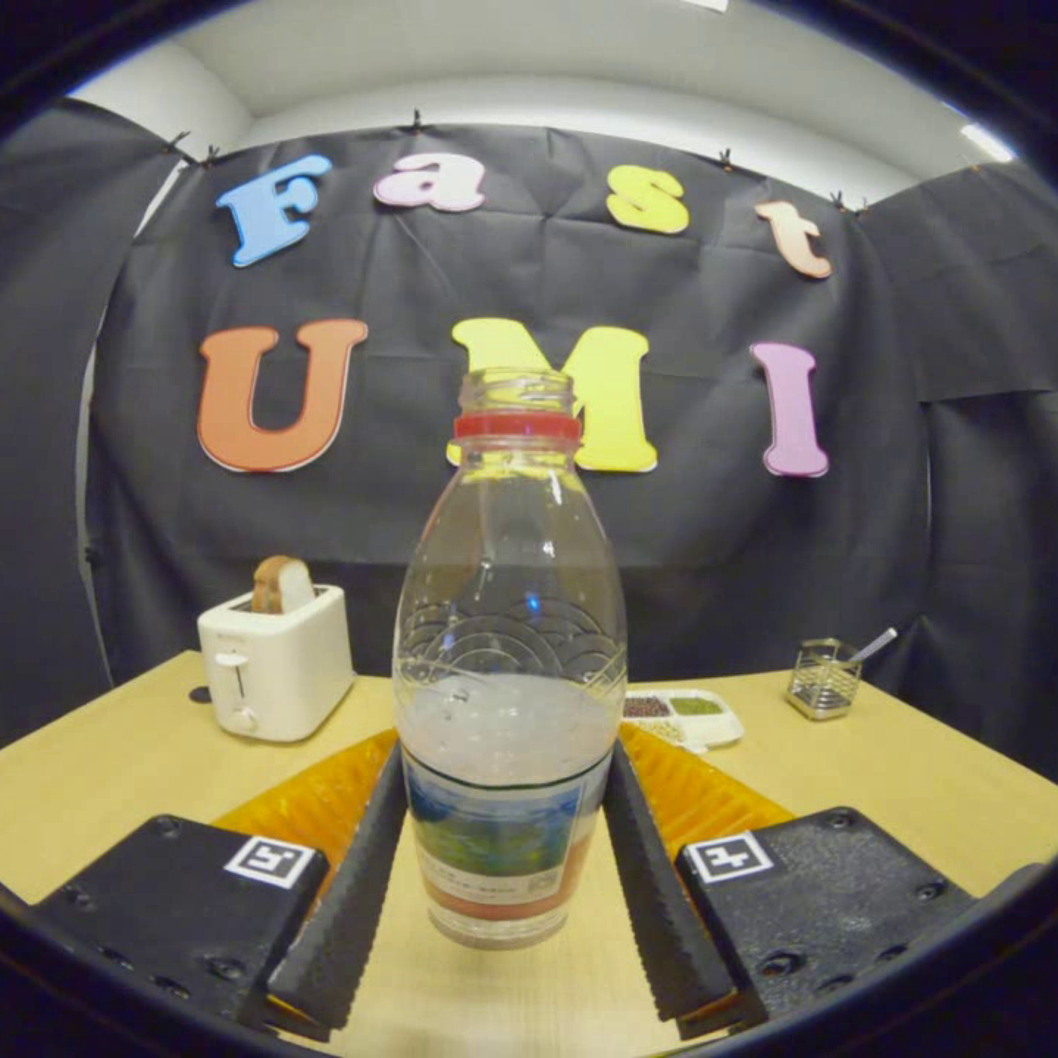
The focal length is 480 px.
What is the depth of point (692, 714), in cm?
54.2
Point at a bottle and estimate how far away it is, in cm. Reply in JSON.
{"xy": [509, 619], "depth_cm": 9.4}
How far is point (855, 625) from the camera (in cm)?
81.3
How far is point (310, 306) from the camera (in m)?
0.69
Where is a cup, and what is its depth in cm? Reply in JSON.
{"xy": [822, 685], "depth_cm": 52.8}
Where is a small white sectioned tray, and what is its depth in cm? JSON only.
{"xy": [685, 714], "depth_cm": 54.5}
